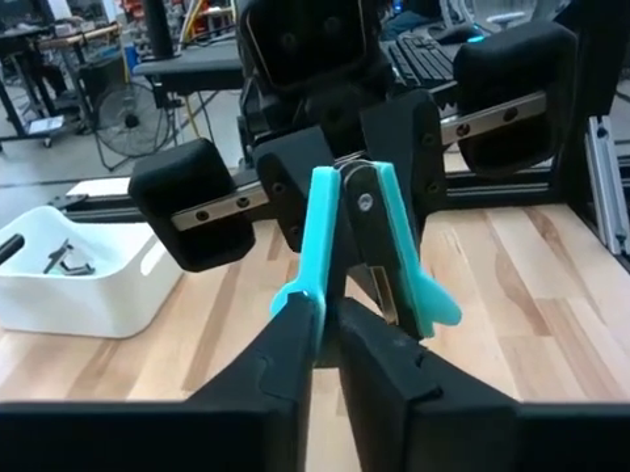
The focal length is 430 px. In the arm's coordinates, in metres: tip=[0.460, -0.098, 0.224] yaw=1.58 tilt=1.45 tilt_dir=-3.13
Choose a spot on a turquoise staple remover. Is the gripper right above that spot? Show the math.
Turquoise staple remover: at (324, 223)
Spot straight below the gripper: (325, 314)
Error right in the picture ≈ 0.001 m
Error up in the picture ≈ 0.014 m
Picture right, in the arm's axes = (cos(yaw), sin(yaw)) = (cos(1.58), sin(1.58)) = (-0.009, 1.000)
Picture up, in the arm's axes = (-sin(yaw), cos(yaw)) = (-1.000, -0.009)
Move = error right * picture right + error up * picture up = 0.001 * (-0.009, 1.000) + 0.014 * (-1.000, -0.009) = (-0.014, 0.001) m
Target = tip + move = (0.460, -0.098) + (-0.014, 0.001) = (0.446, -0.097) m
Distance to move = sqrt((-0.014)^2 + 0.001^2) = 0.014 m
Lined up (within 0.02 m)? 0.014 < 0.02, so yes
